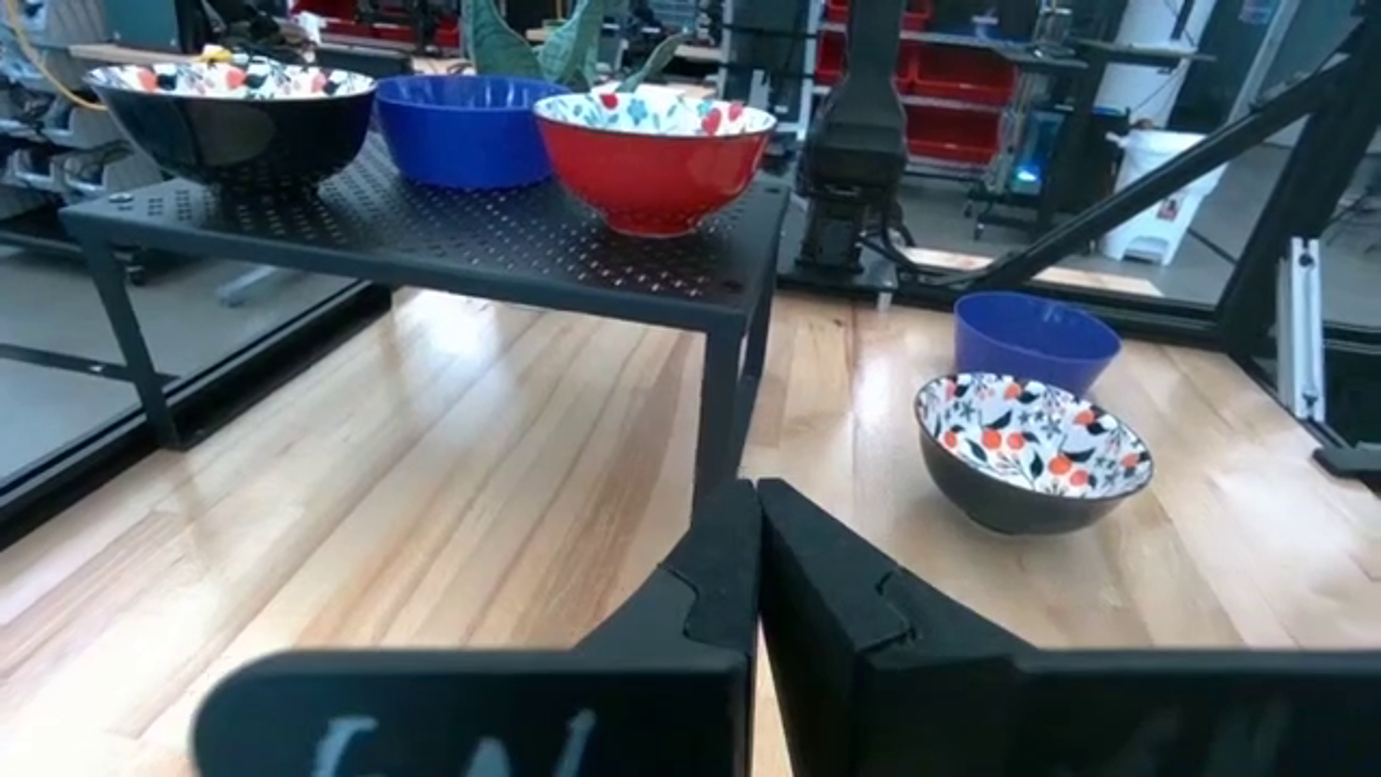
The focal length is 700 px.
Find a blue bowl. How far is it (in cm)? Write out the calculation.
Location: (1058, 333)
Opposite edges: (955, 325), (1112, 357)
Size in pixels = √((1112 - 955)² + (357 - 325)²) = 160 px
Physical size ≈ 11.1 cm
Depth = focal length · physical size / size in pixels = 700 · 11.1 / 160 = 48.6 cm
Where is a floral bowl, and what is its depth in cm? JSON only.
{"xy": [251, 126], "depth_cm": 30.1}
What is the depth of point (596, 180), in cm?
31.6
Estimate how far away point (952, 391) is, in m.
0.42
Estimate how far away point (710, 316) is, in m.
0.28
